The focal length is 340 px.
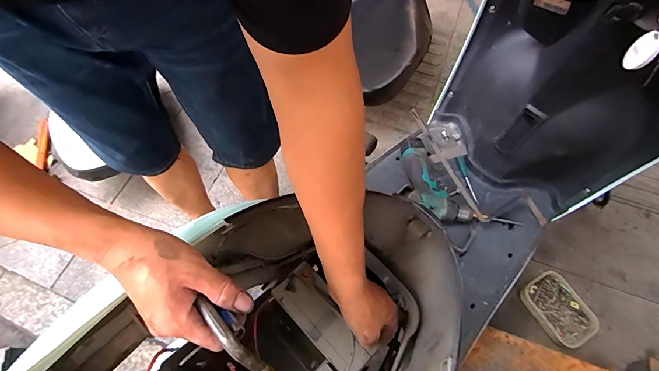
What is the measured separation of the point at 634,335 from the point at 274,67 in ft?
3.936

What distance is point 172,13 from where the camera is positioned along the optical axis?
440mm

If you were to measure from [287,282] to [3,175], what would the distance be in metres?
0.374

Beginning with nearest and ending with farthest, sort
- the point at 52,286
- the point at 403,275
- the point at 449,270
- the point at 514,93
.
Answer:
the point at 449,270, the point at 403,275, the point at 514,93, the point at 52,286

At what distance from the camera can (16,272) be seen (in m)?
1.037

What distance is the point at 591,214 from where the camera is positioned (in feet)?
3.543

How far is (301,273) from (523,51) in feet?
1.958

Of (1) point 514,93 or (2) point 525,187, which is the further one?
(2) point 525,187

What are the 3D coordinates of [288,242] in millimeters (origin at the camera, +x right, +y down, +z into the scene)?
(-69, 97, 579)

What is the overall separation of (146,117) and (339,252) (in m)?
0.450

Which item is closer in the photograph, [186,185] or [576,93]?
[576,93]

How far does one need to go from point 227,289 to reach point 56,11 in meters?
0.371

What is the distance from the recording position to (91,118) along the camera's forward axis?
52.7 centimetres

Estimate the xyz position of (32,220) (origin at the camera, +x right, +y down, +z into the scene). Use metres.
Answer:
(-0.227, 0.026, 0.261)

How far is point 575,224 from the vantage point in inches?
42.16

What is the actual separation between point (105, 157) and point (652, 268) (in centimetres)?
143.3

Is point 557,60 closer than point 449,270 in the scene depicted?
No

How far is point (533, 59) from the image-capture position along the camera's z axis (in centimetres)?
64.8

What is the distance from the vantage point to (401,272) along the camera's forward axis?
1.808ft

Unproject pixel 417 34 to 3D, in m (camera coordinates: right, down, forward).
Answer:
(0.295, -0.503, 1.140)

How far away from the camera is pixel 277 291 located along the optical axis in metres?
0.541

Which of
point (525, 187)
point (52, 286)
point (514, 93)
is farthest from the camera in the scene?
point (52, 286)

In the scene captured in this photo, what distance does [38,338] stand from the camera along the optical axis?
0.926 m
